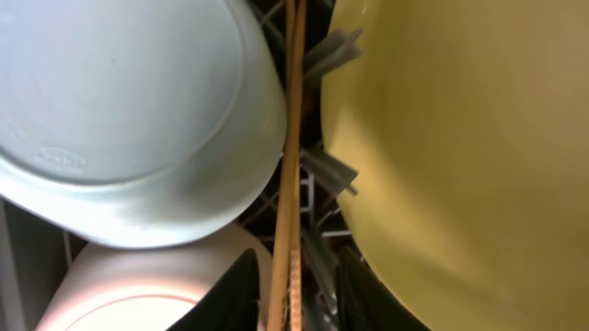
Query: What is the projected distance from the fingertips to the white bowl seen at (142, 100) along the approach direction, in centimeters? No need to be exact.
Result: 2 centimeters more.
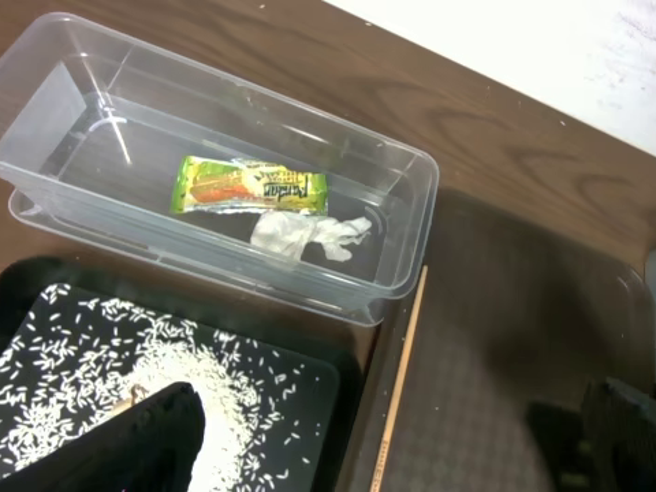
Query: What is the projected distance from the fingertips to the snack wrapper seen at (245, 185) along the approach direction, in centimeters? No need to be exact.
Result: 32 centimeters more.
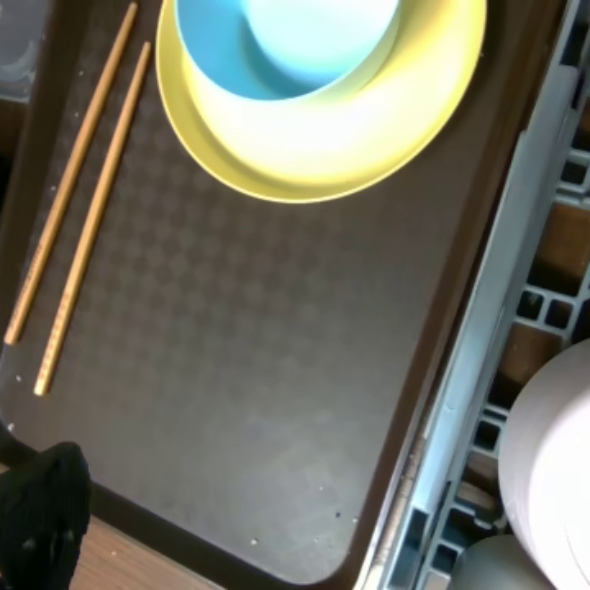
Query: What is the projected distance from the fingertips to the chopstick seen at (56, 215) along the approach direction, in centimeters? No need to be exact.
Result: 26 centimeters more.
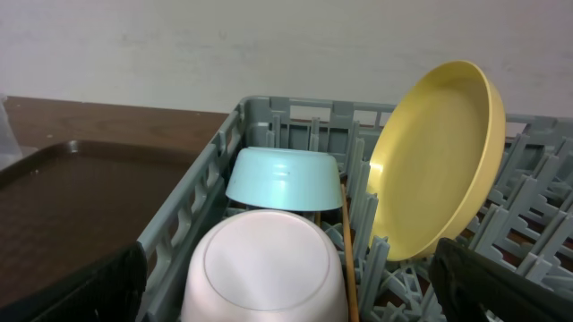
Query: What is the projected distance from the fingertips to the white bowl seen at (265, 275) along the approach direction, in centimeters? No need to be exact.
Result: 6 centimeters more.
